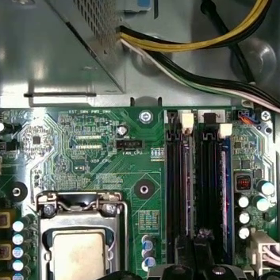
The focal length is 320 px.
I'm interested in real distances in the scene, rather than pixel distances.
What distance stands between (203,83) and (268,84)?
4.6cm

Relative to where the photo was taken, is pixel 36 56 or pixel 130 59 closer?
pixel 36 56

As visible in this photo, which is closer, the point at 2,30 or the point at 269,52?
the point at 2,30

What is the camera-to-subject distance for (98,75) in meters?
0.139

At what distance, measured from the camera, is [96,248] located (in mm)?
186

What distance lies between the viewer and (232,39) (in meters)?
0.147

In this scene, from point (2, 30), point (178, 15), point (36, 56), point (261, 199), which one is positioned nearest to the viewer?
point (2, 30)

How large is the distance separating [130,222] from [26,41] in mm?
129

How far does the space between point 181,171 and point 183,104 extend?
1.66 inches

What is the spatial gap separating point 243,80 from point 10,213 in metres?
0.160

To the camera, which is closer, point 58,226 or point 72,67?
point 72,67

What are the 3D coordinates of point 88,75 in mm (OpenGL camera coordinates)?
(-22, 28, -139)

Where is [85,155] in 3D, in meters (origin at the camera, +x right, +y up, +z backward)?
(-0.032, -0.009, -0.191)

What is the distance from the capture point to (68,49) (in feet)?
0.321

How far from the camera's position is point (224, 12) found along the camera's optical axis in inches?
7.72

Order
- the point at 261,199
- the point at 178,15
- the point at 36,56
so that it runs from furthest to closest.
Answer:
1. the point at 178,15
2. the point at 261,199
3. the point at 36,56

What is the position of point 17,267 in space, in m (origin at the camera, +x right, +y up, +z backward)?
(-0.069, -0.072, -0.186)

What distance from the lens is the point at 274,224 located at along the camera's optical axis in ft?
0.589

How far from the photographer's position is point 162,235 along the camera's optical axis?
18.9 cm

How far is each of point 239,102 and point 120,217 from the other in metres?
0.099

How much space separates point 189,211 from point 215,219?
0.015 m

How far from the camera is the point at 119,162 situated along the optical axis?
0.190 m

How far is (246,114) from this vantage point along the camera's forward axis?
183mm
